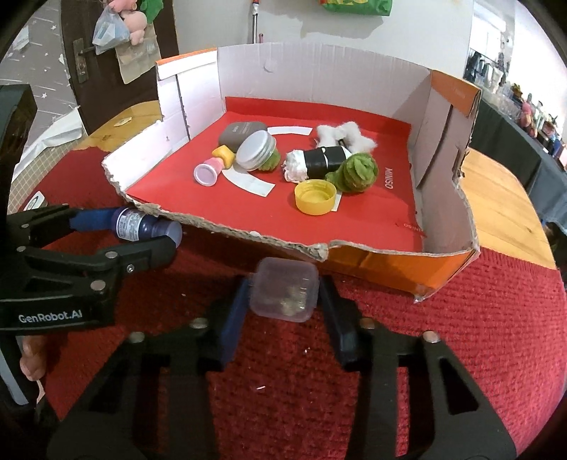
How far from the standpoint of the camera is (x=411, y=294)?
0.382 ft

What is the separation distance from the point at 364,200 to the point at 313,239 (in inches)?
2.32

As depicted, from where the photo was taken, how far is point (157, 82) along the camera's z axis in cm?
16.3

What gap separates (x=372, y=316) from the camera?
0.111 metres

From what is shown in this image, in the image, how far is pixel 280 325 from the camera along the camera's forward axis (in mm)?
111

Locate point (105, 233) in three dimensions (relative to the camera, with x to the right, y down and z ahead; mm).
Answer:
(-163, 7, 154)

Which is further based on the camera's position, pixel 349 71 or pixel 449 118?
pixel 349 71

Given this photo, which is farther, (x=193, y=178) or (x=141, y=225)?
(x=193, y=178)

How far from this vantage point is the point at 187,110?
223mm

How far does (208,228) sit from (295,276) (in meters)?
0.051

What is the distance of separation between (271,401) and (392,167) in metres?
0.221

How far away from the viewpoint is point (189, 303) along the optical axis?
11.9 centimetres

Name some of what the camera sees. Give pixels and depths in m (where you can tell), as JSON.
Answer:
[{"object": "box", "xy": [443, 262], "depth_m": 0.075}, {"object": "clear case", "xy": [283, 293]}]

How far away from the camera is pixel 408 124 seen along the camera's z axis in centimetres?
20.8

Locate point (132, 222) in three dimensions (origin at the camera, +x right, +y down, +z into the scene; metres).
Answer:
(-0.106, -0.003, 0.130)

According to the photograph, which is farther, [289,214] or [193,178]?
[193,178]

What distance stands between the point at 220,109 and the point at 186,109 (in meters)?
0.073

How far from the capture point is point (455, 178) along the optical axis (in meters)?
0.112
